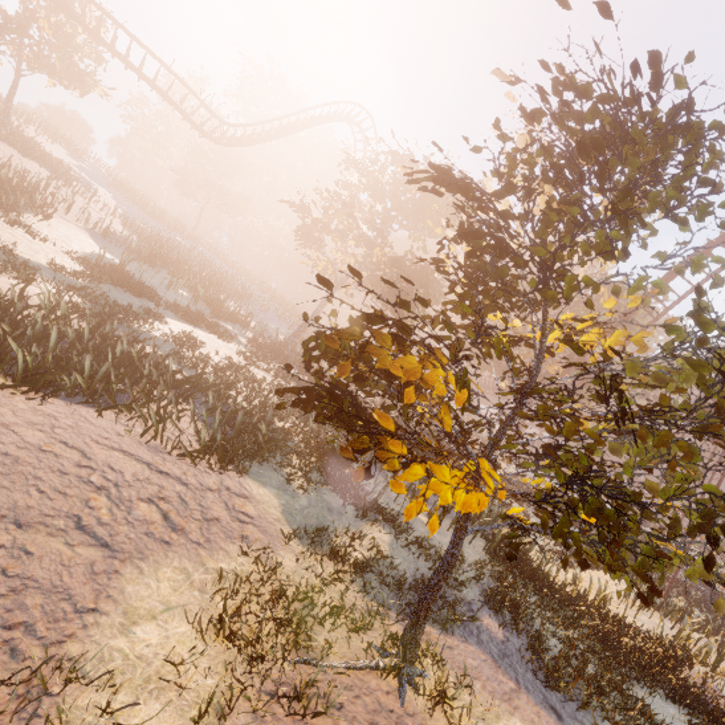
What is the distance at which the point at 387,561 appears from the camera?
8.90m

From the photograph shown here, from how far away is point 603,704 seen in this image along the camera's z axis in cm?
703

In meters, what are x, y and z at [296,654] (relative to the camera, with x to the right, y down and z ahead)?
(-0.88, 3.87, 5.38)

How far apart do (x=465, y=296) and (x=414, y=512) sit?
9.54ft

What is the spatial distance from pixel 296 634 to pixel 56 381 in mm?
6180

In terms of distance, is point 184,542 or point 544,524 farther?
point 184,542

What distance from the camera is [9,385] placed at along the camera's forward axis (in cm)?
679

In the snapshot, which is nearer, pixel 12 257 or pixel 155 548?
pixel 155 548

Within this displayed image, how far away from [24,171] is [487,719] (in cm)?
2795

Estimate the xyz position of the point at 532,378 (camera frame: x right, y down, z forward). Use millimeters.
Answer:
(2206, 223, 5627)

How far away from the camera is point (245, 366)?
18.3 metres

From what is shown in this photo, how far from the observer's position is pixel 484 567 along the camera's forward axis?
408 inches

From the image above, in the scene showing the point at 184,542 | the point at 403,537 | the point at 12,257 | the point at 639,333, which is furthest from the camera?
the point at 12,257

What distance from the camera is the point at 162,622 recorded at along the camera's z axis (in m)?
4.77

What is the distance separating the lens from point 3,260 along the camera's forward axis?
12.8 m

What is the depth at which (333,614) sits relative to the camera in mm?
6278

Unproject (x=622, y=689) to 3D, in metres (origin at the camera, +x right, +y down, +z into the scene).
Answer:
(5.34, 6.76, 8.56)

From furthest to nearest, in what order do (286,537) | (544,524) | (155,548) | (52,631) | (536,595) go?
(536,595) → (286,537) → (155,548) → (52,631) → (544,524)

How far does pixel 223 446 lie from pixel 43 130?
4996cm

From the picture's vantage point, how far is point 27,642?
374 centimetres

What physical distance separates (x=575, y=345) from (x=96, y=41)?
120 ft

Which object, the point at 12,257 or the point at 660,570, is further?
the point at 12,257

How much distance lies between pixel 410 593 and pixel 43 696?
6.23m
